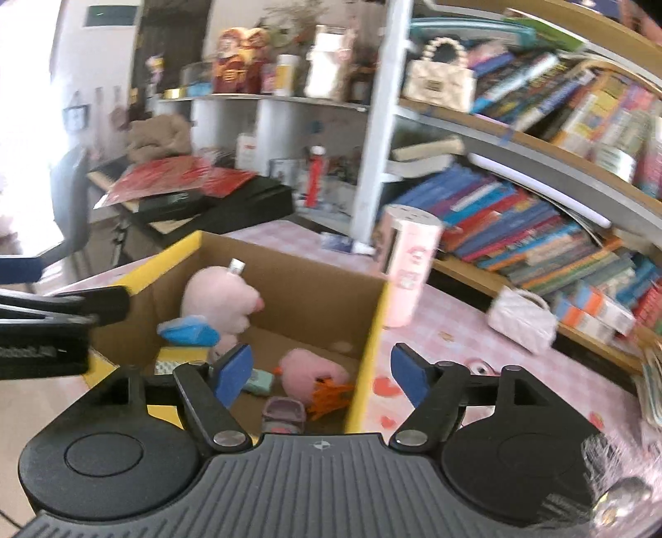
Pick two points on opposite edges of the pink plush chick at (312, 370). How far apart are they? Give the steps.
Real size: about 5.2 cm
Opposite edges: (283, 387), (330, 360)
Size in pixels = sqrt((330 - 283)^2 + (387 - 360)^2) = 54 px
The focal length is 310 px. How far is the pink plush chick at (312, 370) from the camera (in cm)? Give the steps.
Distance from the camera = focal length * real size / size in pixels = 310 * 5.2 / 54 = 29.9 cm
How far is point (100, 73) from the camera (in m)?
1.548
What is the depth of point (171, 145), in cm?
96.4
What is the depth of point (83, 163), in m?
1.024
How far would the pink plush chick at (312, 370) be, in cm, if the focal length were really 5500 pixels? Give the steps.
Distance from the camera = focal length * real size / size in pixels = 5500 * 5.2 / 54 = 529.6 cm
